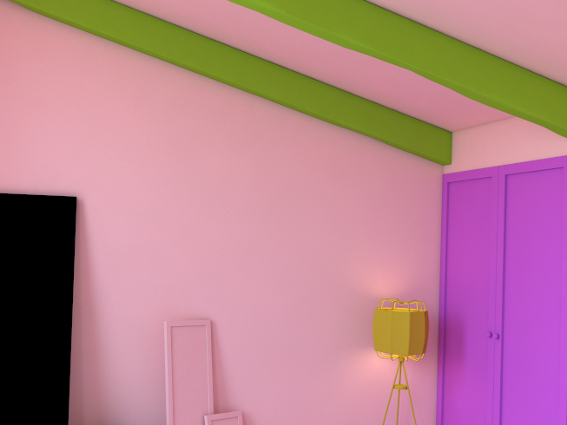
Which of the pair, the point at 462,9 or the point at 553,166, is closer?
the point at 462,9

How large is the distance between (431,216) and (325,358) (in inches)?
61.9

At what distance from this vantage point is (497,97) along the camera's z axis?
4904mm

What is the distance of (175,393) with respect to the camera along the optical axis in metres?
5.84

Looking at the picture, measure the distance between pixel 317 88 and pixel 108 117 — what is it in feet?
5.66

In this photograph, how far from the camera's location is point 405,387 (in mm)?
6282

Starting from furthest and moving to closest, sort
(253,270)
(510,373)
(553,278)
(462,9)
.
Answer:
(253,270) → (510,373) → (553,278) → (462,9)

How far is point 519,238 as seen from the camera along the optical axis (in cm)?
583

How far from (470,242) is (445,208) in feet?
1.52

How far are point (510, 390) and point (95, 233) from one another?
3364 millimetres

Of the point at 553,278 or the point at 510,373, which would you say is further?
the point at 510,373

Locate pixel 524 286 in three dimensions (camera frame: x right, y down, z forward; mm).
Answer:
(1773, 546, 5743)

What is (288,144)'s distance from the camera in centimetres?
643

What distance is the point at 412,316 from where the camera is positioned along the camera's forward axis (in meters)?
6.16

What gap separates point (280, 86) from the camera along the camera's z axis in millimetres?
6279

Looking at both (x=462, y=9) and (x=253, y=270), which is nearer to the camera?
(x=462, y=9)

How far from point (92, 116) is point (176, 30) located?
3.09ft

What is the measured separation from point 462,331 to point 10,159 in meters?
3.89

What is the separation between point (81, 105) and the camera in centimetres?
589

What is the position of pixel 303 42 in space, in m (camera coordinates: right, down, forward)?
(0.14, -1.24, 5.61)

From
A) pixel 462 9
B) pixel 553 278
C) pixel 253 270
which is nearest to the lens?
pixel 462 9

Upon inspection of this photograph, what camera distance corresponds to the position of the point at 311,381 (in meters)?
6.43

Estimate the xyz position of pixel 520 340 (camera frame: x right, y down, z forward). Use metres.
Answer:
(1.75, 0.95, 5.76)
